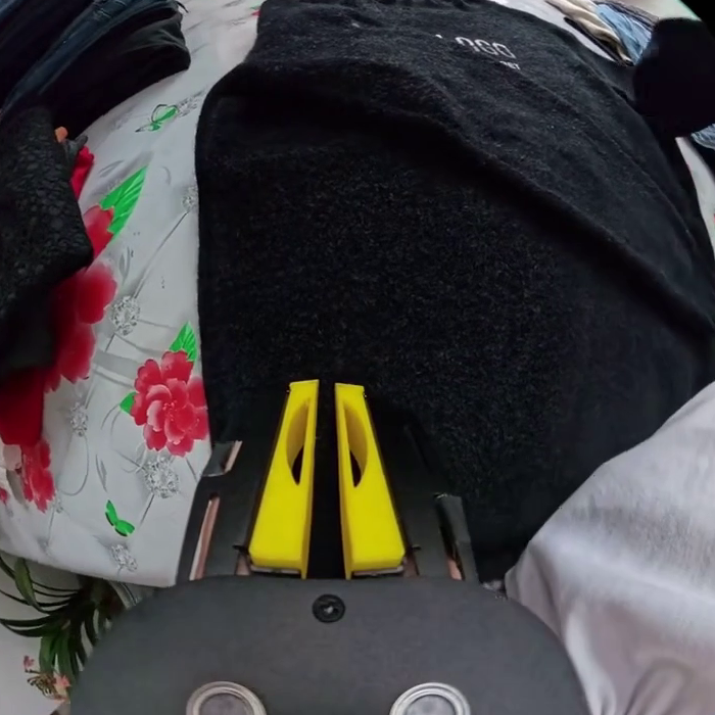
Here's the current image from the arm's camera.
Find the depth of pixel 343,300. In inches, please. That's 6.8 in.
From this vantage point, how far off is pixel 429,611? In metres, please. I'd estimate 0.041 m.
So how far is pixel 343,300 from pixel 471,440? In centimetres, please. I'd say 11.4 cm.
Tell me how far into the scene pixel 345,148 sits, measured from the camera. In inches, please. Pixel 345,148 sits about 7.1 in away.
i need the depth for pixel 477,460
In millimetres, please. Looks like 161 mm.
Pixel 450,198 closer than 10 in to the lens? yes
